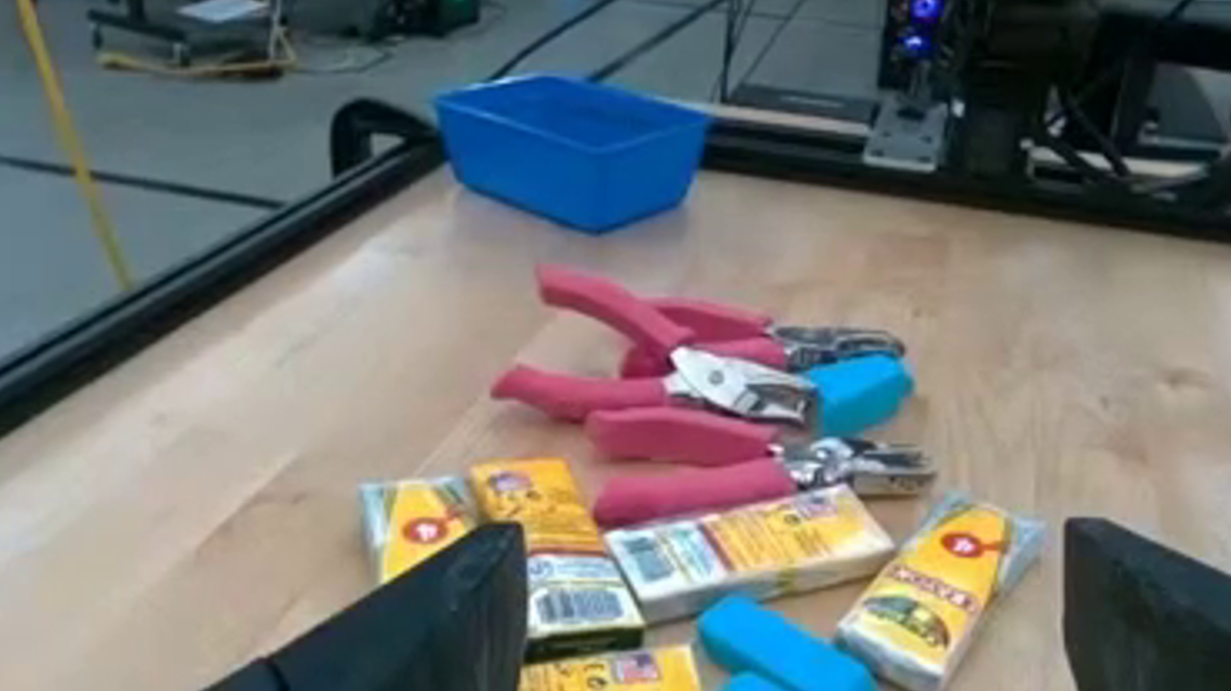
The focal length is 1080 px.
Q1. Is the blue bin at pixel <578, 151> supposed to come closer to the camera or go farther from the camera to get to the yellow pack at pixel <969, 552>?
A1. closer

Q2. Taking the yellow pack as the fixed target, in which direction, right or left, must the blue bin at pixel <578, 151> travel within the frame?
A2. right

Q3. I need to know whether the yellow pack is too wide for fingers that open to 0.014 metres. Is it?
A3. yes

